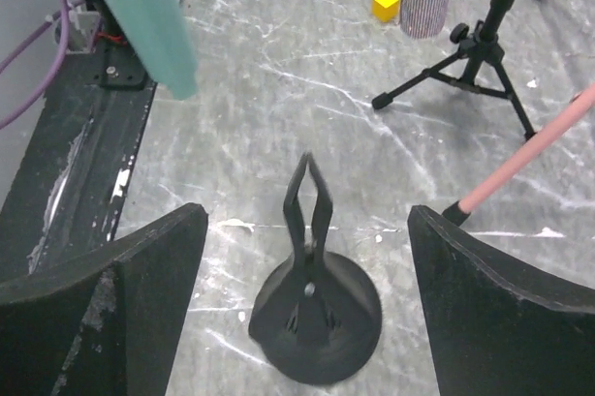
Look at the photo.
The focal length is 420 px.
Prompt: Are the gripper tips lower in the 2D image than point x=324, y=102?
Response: Yes.

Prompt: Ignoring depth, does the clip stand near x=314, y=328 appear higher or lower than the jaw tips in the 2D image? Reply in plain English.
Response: In the 2D image, the clip stand near x=314, y=328 appears lower than the jaw tips.

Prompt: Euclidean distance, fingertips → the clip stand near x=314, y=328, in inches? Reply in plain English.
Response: The gap between the jaw tips and the clip stand near x=314, y=328 is about 2.1 inches.

